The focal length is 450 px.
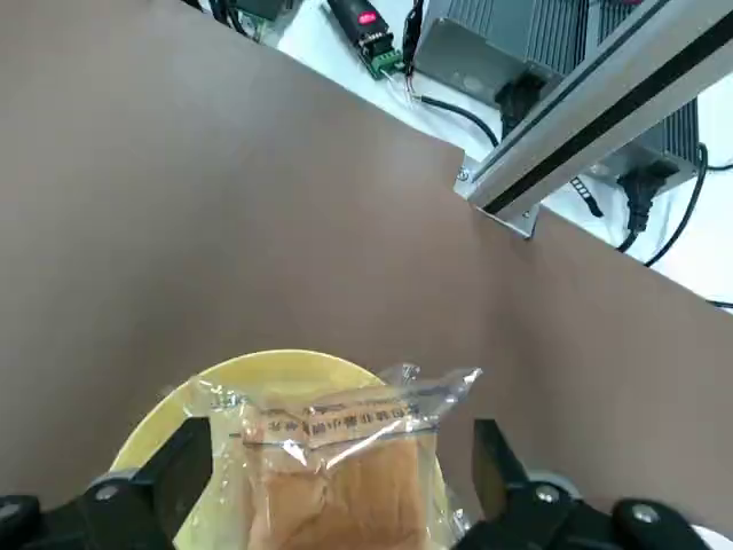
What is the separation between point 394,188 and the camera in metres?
0.34

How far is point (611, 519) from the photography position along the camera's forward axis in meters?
0.10

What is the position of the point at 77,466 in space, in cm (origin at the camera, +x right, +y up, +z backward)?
(-15.2, -9.7, -23.0)

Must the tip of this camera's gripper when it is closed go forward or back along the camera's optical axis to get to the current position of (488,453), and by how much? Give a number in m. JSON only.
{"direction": "back", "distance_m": 0.037}

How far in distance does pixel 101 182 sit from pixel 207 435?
211mm

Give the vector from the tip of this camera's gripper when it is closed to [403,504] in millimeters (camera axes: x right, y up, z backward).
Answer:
(21, -33, -9)

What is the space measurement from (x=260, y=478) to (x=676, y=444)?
33.9 cm

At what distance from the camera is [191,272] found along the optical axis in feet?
0.91

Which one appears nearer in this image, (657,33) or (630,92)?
(657,33)

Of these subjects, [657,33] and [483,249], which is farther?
[483,249]

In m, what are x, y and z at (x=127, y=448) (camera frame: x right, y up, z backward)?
(-0.122, -0.085, -0.223)

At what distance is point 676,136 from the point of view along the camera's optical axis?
1.196 ft

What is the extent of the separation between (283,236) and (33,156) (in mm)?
157

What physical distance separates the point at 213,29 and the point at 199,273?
19.2 cm

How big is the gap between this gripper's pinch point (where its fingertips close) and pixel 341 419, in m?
0.02

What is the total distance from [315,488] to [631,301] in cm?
32.5

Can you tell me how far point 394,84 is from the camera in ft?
1.23

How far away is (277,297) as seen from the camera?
0.941 ft

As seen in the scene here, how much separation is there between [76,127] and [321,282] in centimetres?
18.4

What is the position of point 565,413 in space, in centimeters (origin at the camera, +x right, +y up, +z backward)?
(14.4, -9.6, -32.4)

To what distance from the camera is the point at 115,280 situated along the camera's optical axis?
26.1cm

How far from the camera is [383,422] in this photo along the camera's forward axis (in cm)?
17.3

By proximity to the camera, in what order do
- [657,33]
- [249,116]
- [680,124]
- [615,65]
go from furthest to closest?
[680,124]
[249,116]
[615,65]
[657,33]

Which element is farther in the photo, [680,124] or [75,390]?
[680,124]

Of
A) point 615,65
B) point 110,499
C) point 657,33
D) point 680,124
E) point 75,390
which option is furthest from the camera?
point 680,124

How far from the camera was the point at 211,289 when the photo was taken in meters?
0.28

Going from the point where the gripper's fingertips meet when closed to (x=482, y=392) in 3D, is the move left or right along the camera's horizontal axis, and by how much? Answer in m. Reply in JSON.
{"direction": "right", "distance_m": 0.088}
